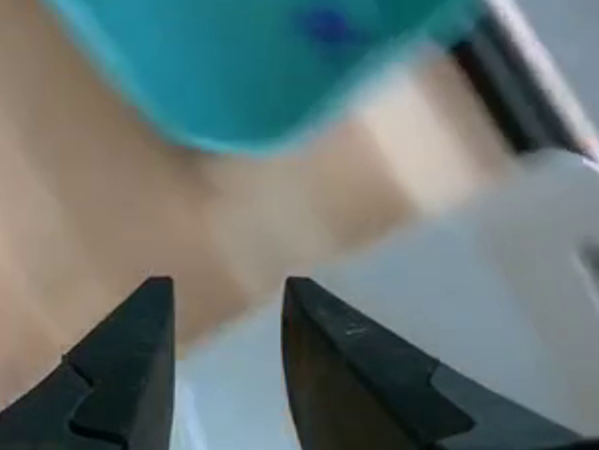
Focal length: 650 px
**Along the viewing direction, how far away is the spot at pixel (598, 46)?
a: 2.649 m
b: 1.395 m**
b

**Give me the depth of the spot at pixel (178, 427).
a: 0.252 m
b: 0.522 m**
a

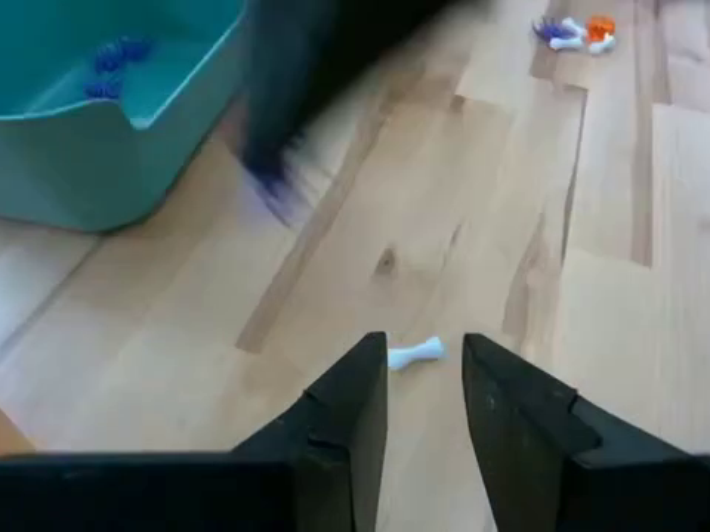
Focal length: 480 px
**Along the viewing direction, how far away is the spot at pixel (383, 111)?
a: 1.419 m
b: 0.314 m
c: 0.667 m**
b

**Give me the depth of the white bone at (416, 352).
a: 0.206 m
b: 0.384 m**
a

